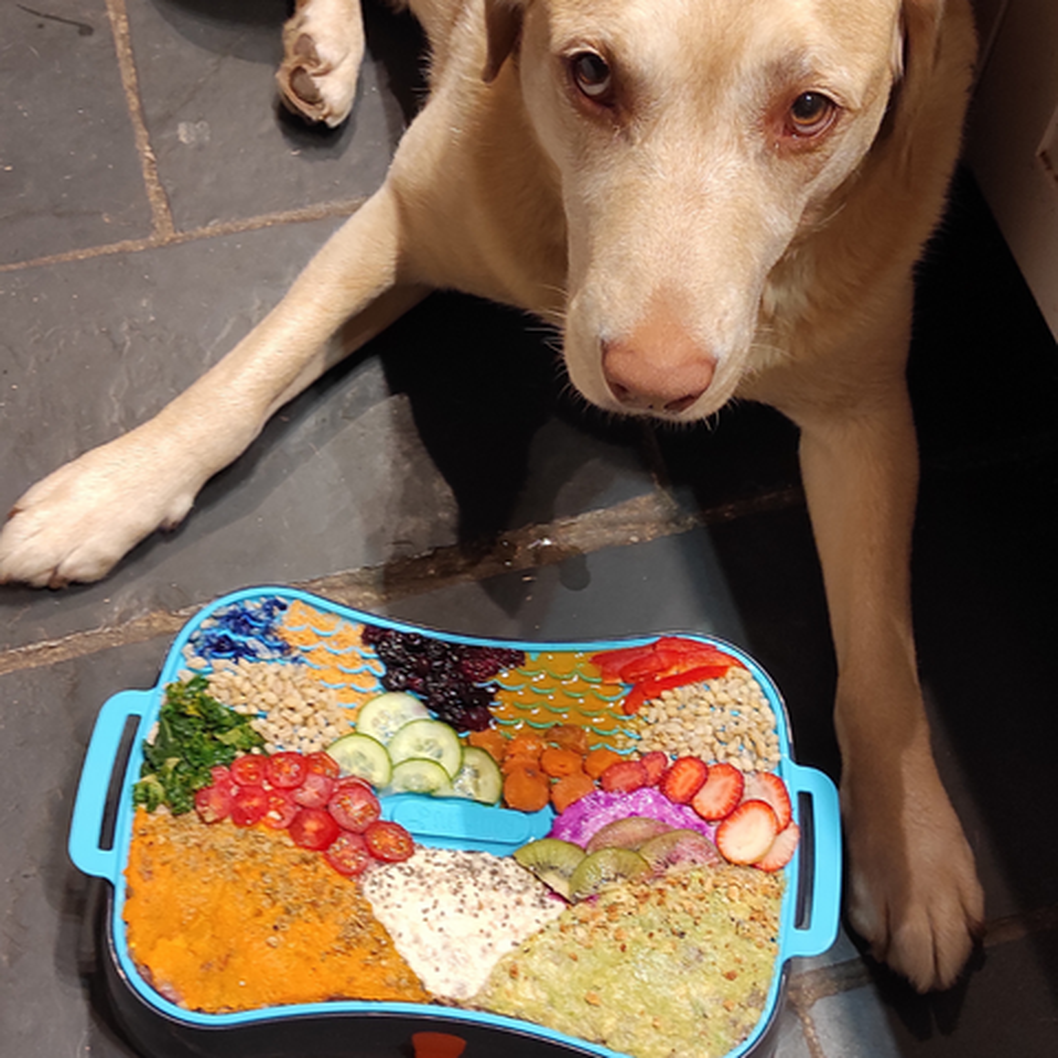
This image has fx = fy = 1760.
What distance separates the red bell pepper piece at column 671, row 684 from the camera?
Approximately 97 centimeters
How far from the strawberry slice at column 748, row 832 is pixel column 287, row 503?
Approximately 35 centimeters
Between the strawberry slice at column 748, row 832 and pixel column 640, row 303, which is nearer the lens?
Pixel column 640, row 303
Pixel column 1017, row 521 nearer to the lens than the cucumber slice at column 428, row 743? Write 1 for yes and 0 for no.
0
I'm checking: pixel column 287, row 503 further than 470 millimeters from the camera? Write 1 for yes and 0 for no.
1
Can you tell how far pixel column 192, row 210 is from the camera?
Approximately 116 centimeters
